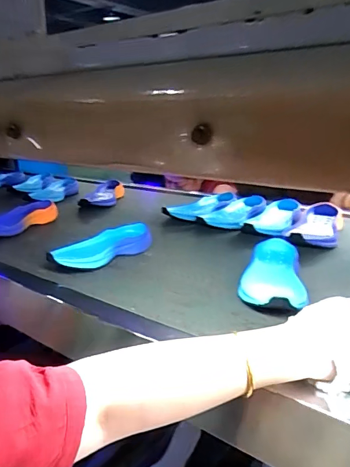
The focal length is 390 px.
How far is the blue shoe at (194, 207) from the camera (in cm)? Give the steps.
Opposite edges: (166, 215), (236, 196)
Real span across the line of sight ≈ 18.4 cm
Span in pixels = √((236 − 166)² + (215 − 196)²) = 73 px
Distance = focal length × real span / span in pixels = 390 × 18.4 / 73 = 98.3 cm
